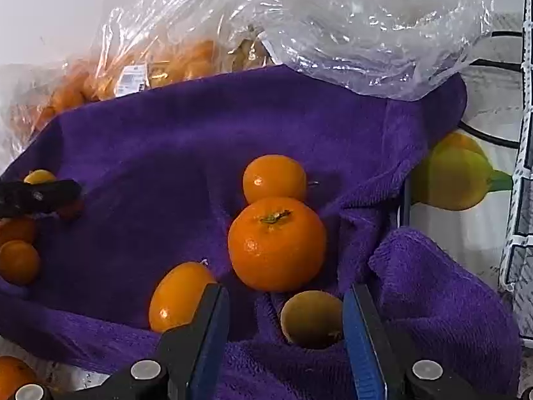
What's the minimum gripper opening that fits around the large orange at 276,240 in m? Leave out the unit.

0.042

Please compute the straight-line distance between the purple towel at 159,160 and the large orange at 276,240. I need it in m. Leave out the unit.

0.165

